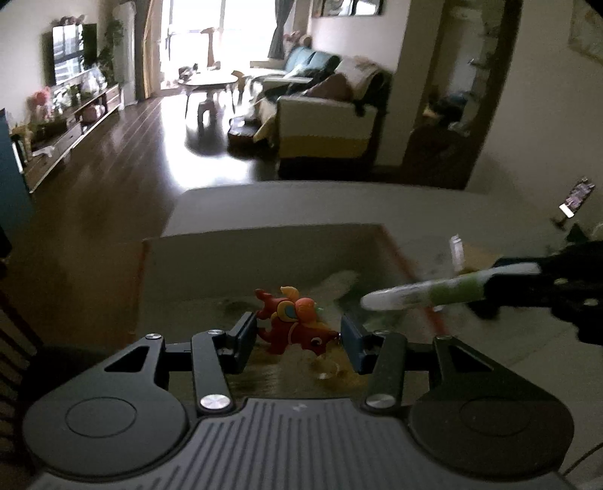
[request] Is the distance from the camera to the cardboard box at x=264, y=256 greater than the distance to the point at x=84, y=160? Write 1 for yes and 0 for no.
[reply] 0
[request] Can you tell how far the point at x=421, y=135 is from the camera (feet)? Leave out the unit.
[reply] 3.5
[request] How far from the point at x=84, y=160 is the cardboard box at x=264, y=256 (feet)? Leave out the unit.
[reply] 9.1
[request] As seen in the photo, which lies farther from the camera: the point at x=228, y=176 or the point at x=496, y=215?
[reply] point at x=228, y=176
